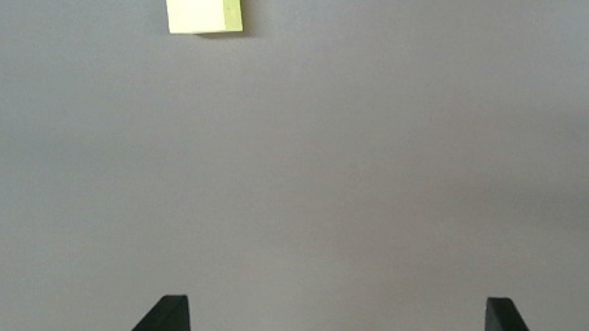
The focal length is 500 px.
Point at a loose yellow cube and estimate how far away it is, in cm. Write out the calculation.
Position in the image: (201, 3)
Edge pixels: (167, 6), (240, 1)
Apparent size = sqrt((240 - 167)^2 + (6 - 1)^2) = 73 px
Real size: about 8.0 cm
Depth = focal length * real size / apparent size = 500 * 8.0 / 73 = 54.8 cm
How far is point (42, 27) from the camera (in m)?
0.607
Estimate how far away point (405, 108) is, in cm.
59.3
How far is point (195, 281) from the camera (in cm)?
65.4
